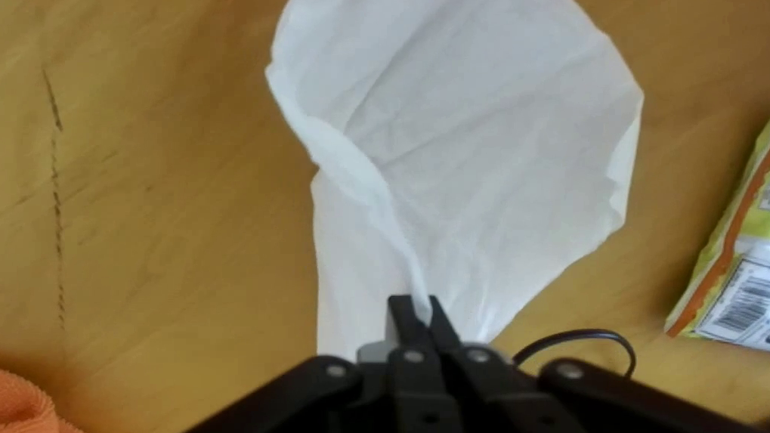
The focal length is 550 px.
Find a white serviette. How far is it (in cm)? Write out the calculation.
Pixel: (488, 143)
Opposite edges: (313, 179), (636, 143)
Size in pixels = √((636 - 313)² + (179 - 143)²) = 325 px
Physical size ≈ 14.6 cm
Depth = focal length × physical size / size in pixels = 550 × 14.6 / 325 = 24.7 cm
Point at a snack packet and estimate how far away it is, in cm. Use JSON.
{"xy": [749, 264], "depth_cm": 26.6}
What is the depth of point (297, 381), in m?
0.115
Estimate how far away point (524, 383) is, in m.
0.116
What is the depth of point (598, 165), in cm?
24.8
